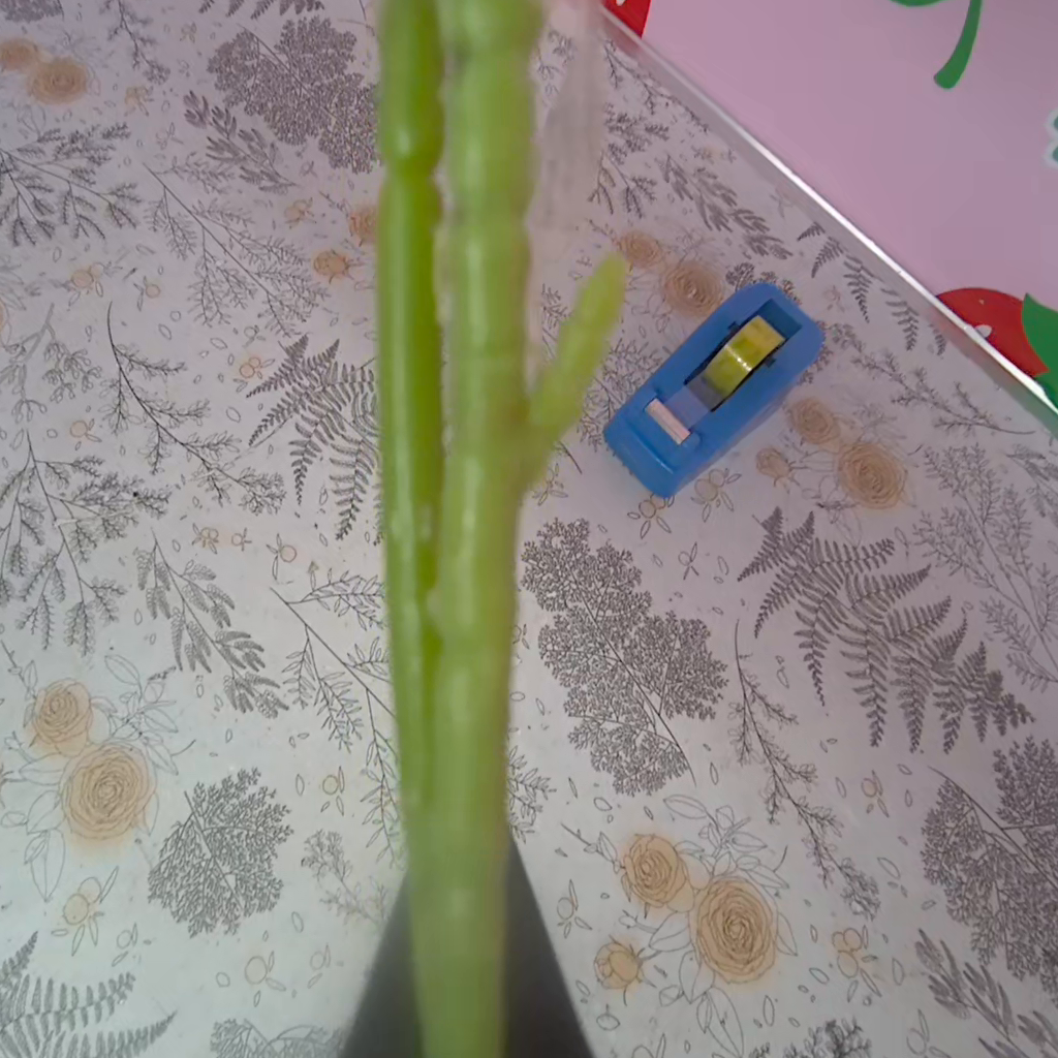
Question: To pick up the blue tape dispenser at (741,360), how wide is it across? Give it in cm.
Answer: about 5.6 cm

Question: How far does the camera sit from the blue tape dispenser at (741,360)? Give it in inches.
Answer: about 14.3 in

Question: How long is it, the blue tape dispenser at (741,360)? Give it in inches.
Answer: about 5.0 in

